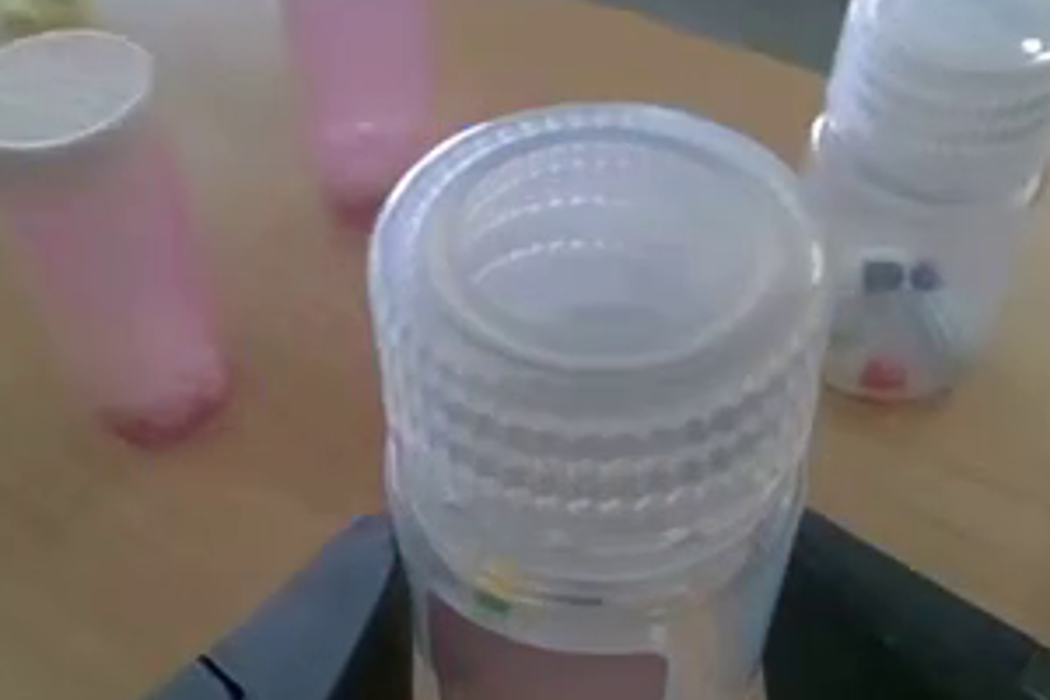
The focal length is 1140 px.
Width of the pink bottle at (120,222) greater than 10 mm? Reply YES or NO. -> YES.
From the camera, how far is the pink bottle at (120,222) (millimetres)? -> 151 mm.
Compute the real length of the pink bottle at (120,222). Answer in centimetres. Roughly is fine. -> 6 cm.
